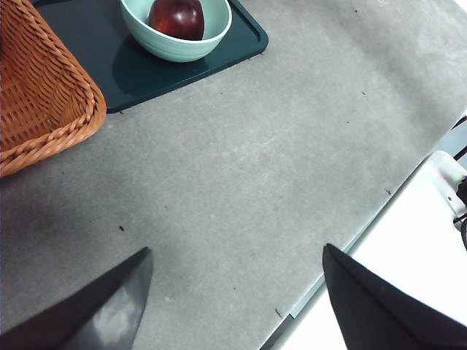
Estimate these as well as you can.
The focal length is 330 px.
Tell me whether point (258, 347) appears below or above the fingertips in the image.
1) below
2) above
1) below
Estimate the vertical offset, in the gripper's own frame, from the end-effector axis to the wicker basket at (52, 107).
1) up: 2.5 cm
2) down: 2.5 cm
1) up: 2.5 cm
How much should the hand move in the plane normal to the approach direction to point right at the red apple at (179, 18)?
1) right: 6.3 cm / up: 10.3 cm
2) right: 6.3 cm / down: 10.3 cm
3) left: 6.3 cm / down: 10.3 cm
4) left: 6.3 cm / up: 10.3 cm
4) left: 6.3 cm / up: 10.3 cm
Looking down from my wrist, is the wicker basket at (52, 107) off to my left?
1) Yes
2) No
1) Yes
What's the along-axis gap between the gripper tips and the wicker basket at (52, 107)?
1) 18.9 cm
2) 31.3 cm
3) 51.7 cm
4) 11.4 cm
1) 18.9 cm
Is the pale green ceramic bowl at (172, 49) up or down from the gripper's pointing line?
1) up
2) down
1) up
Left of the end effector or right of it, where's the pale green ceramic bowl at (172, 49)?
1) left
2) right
1) left
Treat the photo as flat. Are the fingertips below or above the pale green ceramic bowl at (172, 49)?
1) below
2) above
1) below
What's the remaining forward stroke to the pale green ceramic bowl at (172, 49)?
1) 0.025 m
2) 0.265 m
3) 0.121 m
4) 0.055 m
2) 0.265 m
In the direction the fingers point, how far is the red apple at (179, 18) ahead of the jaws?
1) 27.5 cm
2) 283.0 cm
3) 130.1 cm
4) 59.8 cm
1) 27.5 cm
